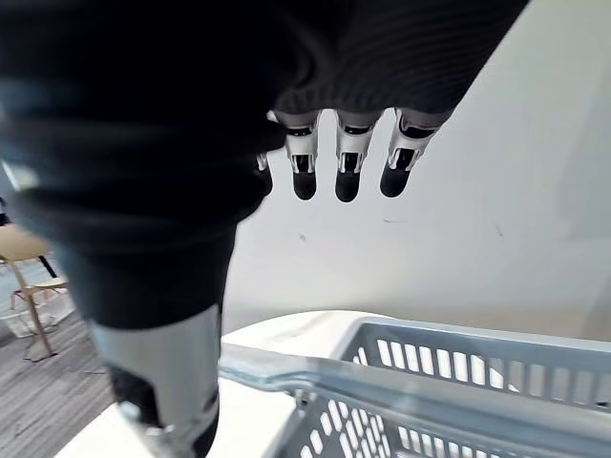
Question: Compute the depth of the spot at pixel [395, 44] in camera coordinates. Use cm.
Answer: 6.1

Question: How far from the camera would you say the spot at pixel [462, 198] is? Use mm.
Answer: 527

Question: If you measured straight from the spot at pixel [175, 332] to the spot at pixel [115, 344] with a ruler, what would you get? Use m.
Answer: 0.014

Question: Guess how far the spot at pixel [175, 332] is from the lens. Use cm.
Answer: 7.0

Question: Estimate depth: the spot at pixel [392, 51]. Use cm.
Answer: 6.3

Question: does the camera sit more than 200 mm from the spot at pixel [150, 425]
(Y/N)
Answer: N

